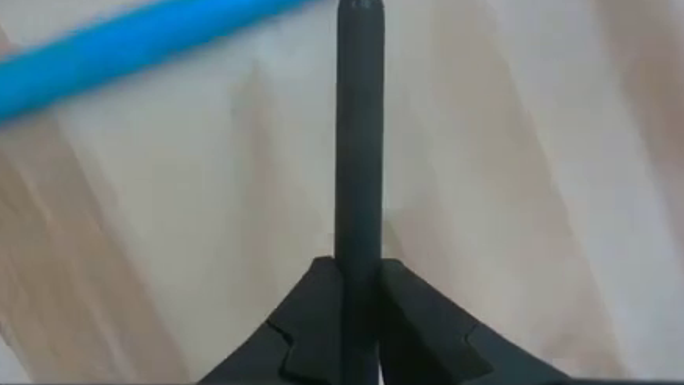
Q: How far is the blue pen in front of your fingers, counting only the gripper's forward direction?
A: about 4.1 centimeters
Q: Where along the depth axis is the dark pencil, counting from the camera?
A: about 9.6 centimeters
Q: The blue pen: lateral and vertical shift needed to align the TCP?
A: left: 5.3 centimeters and up: 4.8 centimeters
